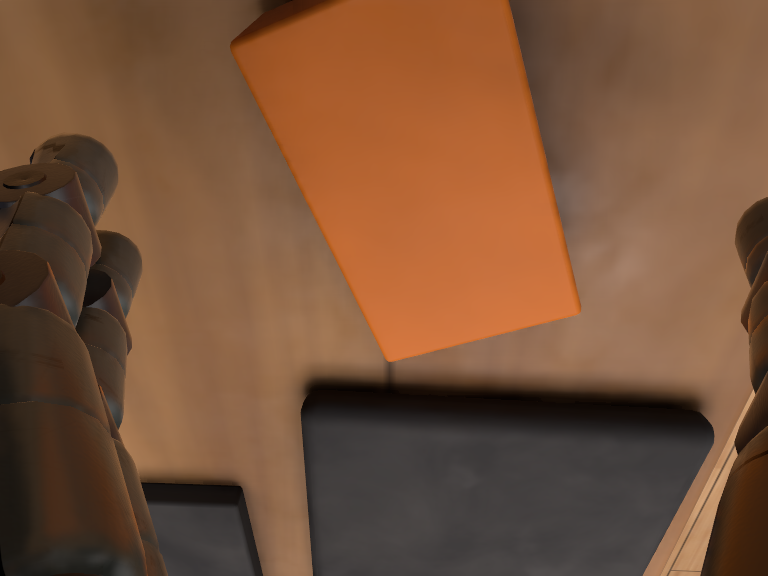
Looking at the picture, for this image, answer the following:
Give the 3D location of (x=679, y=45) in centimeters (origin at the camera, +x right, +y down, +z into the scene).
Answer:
(7.8, -6.4, 15.4)

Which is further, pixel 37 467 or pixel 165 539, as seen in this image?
pixel 165 539

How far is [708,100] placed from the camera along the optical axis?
0.16 metres

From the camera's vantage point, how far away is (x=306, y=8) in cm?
12.4

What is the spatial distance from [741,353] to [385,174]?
0.518 feet

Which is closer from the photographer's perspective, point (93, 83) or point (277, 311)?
point (93, 83)

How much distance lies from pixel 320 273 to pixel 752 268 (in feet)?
0.42

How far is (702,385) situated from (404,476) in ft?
0.40

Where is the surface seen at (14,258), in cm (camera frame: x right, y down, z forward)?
(-4.9, -0.4, 7.8)

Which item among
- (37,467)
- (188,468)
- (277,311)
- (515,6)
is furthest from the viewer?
(188,468)

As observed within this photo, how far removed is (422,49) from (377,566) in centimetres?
23.7

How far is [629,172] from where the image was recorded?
0.576 feet

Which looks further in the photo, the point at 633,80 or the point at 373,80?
the point at 633,80

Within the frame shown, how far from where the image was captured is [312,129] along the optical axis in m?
0.14

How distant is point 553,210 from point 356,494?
154 millimetres

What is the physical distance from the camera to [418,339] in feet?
0.57

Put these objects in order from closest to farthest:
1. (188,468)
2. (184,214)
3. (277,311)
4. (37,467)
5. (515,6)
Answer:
1. (37,467)
2. (515,6)
3. (184,214)
4. (277,311)
5. (188,468)

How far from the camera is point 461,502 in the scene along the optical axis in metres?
0.24

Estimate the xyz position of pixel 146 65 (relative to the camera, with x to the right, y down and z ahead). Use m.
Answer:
(-0.067, -0.063, 0.164)

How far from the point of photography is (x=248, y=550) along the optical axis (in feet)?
0.94

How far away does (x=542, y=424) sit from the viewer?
0.22 meters

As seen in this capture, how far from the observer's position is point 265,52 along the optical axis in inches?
5.02

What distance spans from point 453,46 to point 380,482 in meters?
0.17
